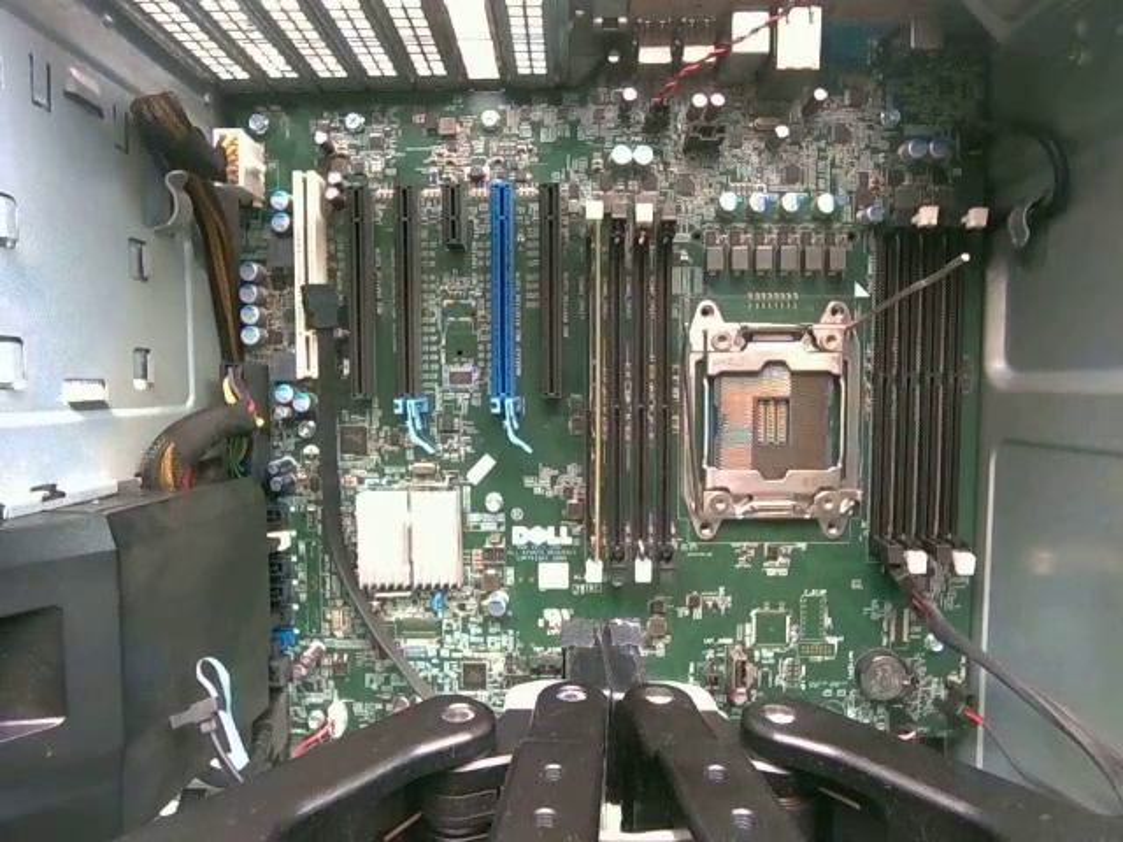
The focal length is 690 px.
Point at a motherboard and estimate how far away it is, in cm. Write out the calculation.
Pixel: (629, 411)
Opposite edges: (274, 388), (974, 394)
Span in the image = √((974 - 274)² + (394 - 388)²) = 700 px
True span ≈ 30.7 cm
Depth = focal length × true span / span in the image = 690 × 30.7 / 700 = 30.3 cm
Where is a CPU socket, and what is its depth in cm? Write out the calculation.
Pixel: (769, 390)
Opposite edges: (769, 322), (771, 517)
Span in the image = √((771 - 769)² + (517 - 322)²) = 195 px
True span ≈ 8.5 cm
Depth = focal length × true span / span in the image = 690 × 8.5 / 195 = 30.1 cm
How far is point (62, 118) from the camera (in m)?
0.208
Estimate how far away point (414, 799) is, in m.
0.093
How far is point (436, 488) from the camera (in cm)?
30.7
